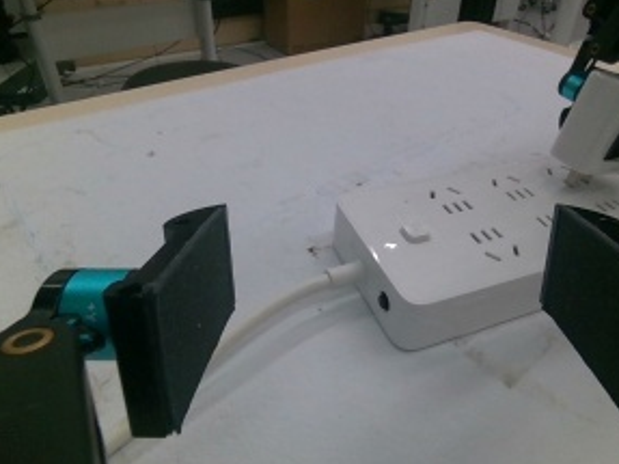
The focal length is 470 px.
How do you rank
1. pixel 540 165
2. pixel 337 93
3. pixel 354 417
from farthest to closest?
pixel 337 93
pixel 540 165
pixel 354 417

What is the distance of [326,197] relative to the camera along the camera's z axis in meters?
0.300

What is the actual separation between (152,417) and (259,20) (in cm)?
286.8

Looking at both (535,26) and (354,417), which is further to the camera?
(535,26)

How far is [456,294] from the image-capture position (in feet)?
0.628

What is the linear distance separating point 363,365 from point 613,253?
0.133 m

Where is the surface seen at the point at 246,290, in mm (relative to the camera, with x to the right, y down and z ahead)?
(-30, 29, 234)

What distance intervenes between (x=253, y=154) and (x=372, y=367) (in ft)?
0.643

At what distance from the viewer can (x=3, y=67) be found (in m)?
2.290

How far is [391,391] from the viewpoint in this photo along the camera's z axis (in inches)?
7.45

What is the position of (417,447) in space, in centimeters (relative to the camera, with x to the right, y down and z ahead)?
(4.0, 8.0, 17.0)

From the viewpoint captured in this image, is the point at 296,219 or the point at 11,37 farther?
the point at 11,37

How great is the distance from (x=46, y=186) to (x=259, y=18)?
262.2 centimetres

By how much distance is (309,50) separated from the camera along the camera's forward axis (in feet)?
8.528

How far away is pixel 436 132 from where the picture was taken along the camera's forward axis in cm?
37.7

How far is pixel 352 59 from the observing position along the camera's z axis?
0.519 m

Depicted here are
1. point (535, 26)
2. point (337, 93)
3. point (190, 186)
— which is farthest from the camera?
point (535, 26)

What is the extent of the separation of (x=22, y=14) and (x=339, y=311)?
1.648m

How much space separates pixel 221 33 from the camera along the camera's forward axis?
8.492ft

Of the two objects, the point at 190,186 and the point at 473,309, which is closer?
the point at 473,309

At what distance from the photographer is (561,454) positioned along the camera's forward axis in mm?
167

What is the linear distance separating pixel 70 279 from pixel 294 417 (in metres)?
0.122

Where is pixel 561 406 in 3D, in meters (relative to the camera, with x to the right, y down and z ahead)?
(0.103, 0.071, 0.183)
